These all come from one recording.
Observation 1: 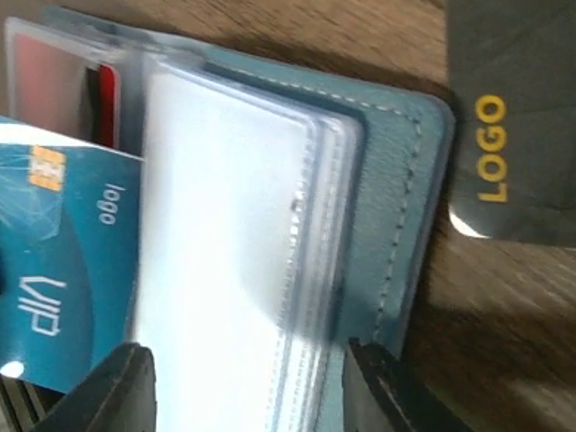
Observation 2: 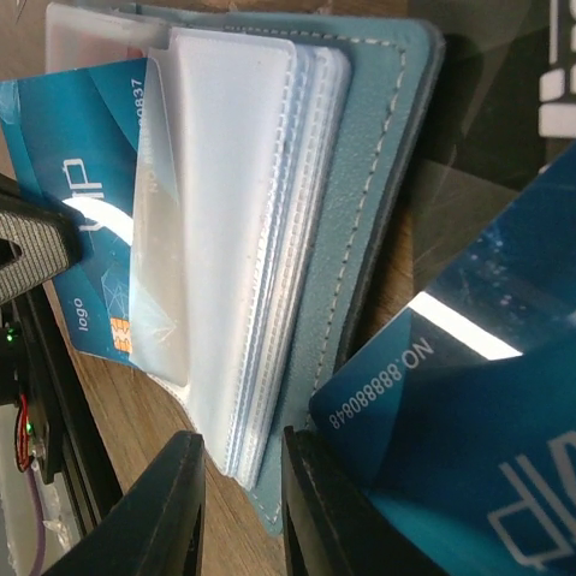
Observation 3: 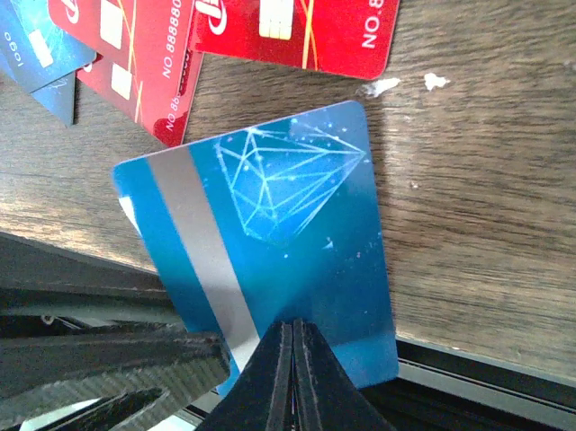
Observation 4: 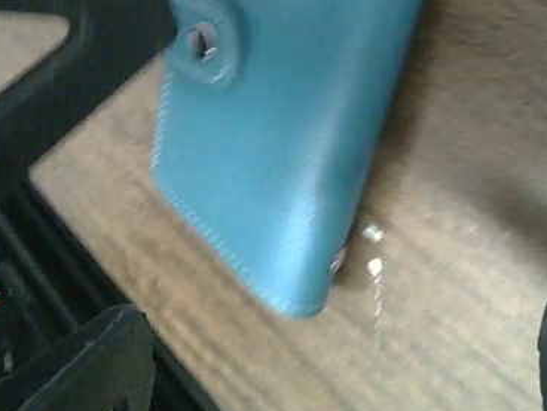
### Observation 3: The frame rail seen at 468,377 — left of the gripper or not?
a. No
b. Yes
a.

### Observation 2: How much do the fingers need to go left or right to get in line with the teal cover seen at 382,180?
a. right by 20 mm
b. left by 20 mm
a.

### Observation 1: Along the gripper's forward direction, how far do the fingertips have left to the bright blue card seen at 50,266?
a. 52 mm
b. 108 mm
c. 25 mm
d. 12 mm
a.

